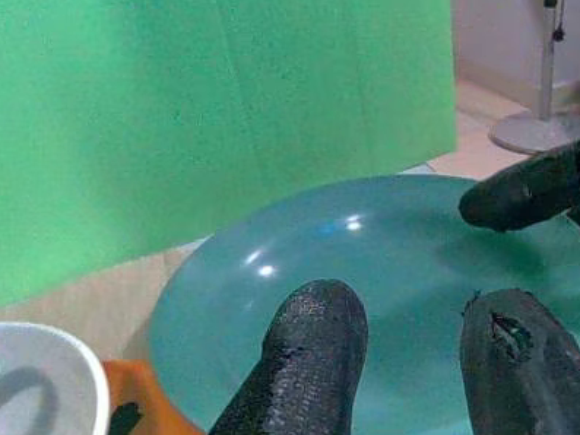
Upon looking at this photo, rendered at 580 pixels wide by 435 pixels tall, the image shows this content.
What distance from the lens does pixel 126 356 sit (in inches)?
13.74

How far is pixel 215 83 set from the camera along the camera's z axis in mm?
405

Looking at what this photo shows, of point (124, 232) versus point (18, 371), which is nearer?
point (18, 371)

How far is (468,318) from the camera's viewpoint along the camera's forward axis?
0.306 feet

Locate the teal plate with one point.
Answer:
[373, 294]

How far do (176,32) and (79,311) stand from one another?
0.19m

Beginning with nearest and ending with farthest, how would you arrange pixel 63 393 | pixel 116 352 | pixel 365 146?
pixel 63 393, pixel 116 352, pixel 365 146

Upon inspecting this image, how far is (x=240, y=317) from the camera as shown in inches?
13.23

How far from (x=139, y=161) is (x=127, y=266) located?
8.0 centimetres

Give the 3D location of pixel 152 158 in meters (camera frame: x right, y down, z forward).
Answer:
(-0.090, -0.038, 0.411)

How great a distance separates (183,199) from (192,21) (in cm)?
11.7

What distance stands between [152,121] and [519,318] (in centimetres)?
35.4

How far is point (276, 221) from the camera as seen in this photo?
387 mm

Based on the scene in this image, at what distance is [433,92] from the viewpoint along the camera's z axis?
1.501ft

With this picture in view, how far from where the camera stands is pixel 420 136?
0.47 m

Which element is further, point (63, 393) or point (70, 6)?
point (70, 6)

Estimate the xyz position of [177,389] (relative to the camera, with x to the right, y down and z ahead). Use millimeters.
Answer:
(-50, 78, 270)

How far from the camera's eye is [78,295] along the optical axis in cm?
42.4
